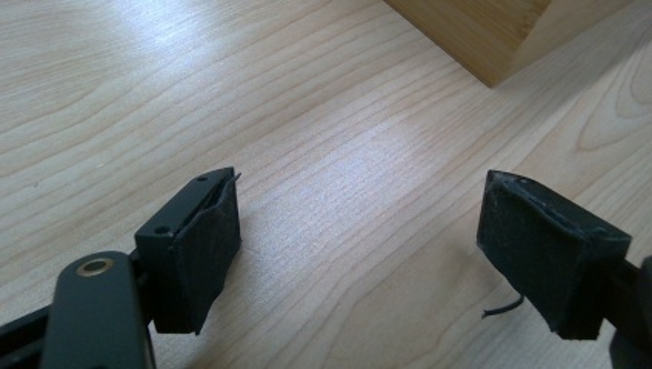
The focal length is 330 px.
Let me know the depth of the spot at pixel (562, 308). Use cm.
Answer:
7 cm or so.
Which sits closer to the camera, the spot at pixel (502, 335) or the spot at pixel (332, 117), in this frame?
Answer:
Pretty sure it's the spot at pixel (502, 335).
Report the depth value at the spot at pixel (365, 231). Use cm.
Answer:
I'd say 11 cm.
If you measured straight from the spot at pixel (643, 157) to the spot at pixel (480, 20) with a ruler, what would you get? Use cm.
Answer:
It's about 8 cm.
